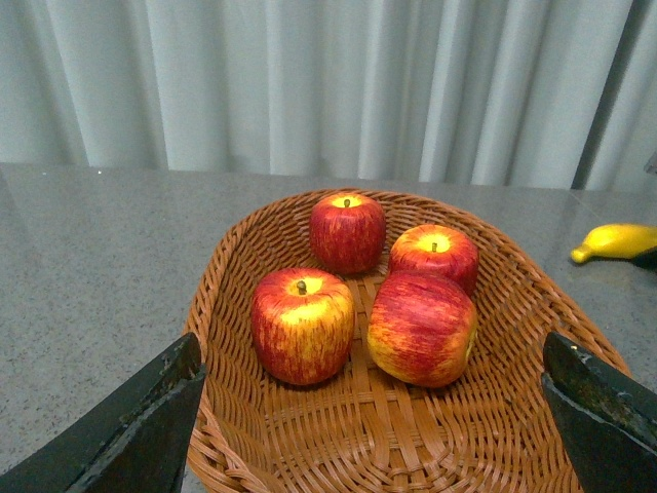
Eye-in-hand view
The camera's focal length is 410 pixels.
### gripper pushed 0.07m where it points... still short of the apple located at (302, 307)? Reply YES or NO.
YES

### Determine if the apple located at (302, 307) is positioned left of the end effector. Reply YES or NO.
YES

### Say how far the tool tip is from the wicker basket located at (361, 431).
That's about 16.0cm.

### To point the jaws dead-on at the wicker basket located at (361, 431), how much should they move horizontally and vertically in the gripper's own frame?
You'd move 1.1cm to the right and 14.0cm down.

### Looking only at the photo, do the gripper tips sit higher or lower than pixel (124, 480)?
In the photo, the gripper tips appear higher than pixel (124, 480).

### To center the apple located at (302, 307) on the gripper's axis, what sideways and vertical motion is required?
Shift 2.4cm to the left and 7.8cm down.

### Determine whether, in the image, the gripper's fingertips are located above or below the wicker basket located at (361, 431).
The gripper's fingertips appear above the wicker basket located at (361, 431) in the image.

